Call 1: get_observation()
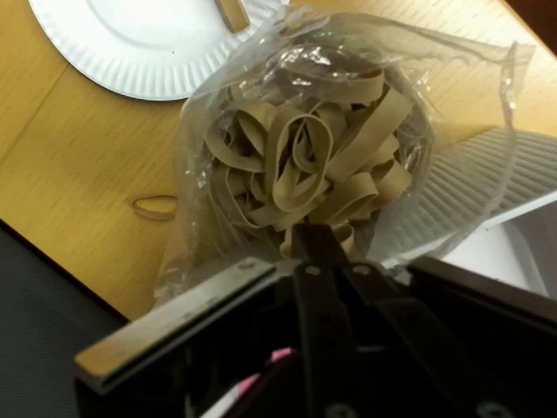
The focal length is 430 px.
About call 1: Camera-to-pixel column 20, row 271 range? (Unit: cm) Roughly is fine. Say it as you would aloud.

forty-three centimetres

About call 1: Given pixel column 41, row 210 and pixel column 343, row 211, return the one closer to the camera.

pixel column 343, row 211

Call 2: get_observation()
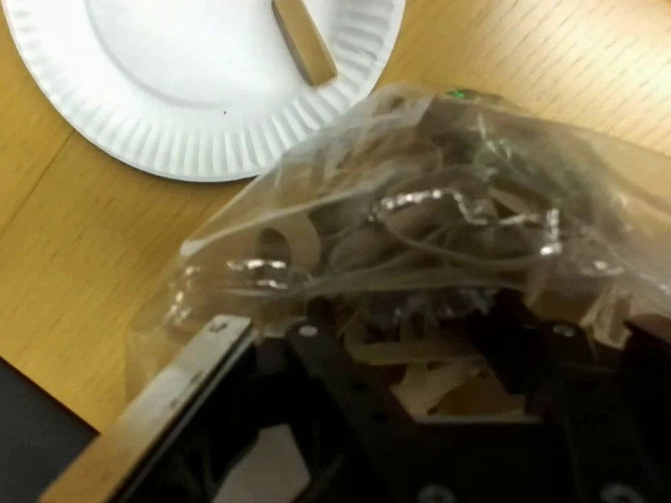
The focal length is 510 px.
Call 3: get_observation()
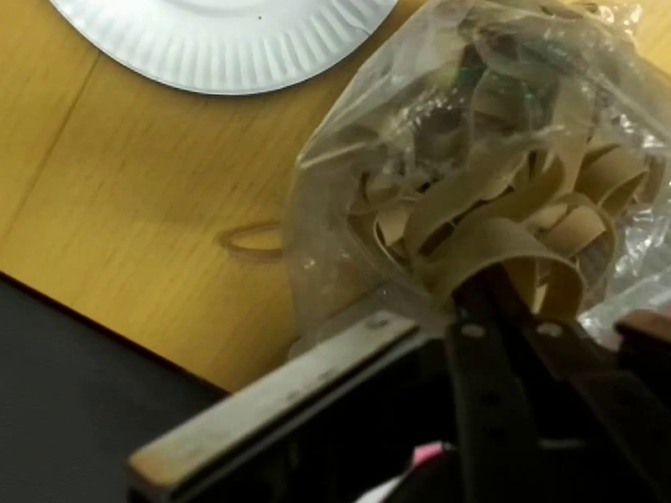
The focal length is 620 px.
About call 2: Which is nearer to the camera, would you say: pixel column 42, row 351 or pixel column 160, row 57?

pixel column 160, row 57

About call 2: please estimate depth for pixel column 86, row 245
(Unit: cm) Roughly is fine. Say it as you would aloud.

thirty-four centimetres

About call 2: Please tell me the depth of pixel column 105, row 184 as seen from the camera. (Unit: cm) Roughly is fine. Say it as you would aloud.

thirty-three centimetres

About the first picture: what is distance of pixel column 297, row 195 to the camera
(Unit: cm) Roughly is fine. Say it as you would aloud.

twenty-three centimetres

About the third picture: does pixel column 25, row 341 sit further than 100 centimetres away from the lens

no

